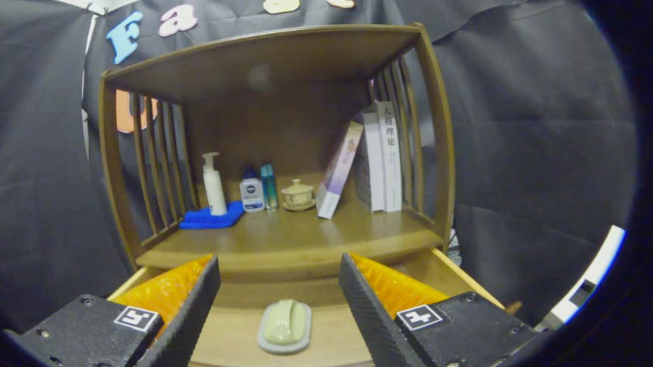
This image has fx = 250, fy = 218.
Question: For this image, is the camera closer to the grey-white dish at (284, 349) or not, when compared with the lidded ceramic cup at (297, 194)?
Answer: yes

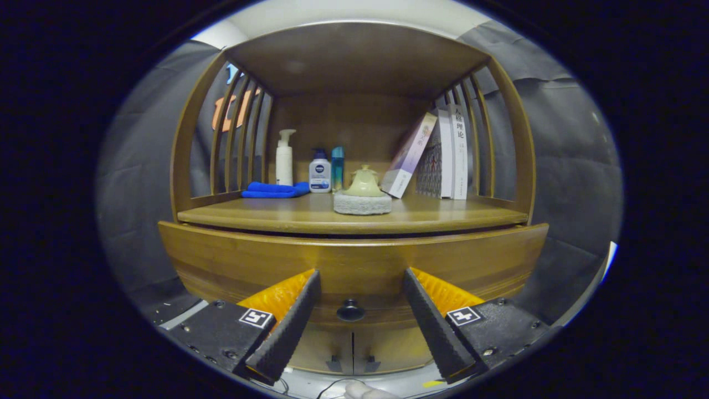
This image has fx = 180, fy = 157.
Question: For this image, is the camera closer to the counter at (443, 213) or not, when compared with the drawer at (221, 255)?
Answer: no

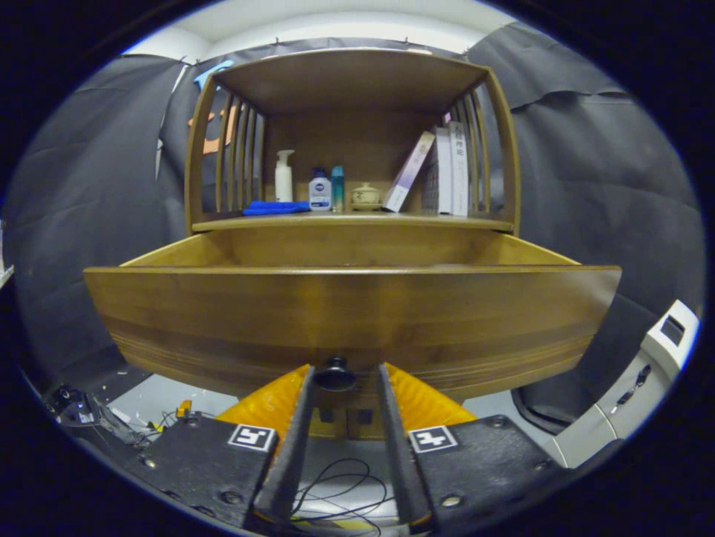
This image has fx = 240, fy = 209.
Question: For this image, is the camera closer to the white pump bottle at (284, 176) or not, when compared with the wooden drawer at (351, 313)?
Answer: no

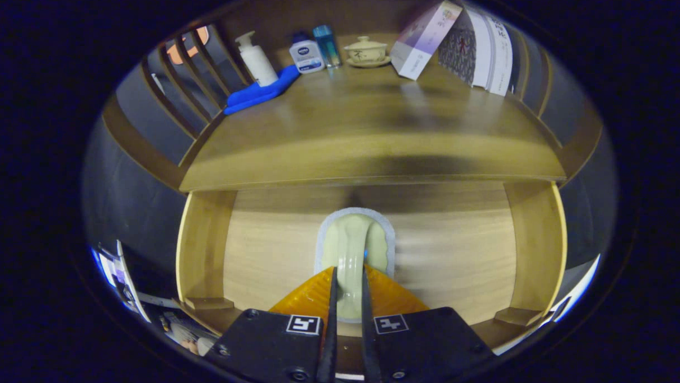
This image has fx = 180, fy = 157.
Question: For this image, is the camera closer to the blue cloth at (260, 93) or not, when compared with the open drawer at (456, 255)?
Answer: no

